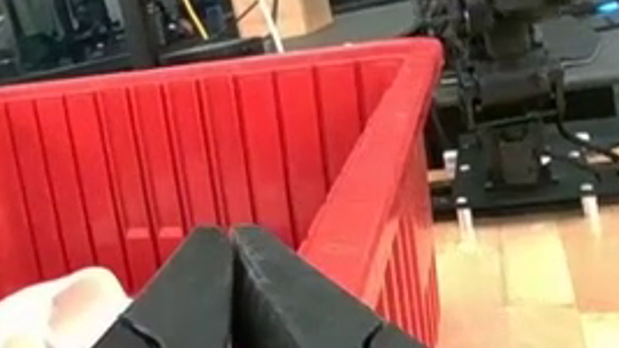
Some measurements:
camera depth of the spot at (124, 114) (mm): 648
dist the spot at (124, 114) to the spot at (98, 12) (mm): 2891
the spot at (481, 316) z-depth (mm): 606
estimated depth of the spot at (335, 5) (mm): 1506
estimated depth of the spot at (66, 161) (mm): 673
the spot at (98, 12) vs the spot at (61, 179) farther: spot at (98, 12)
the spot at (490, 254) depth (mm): 709
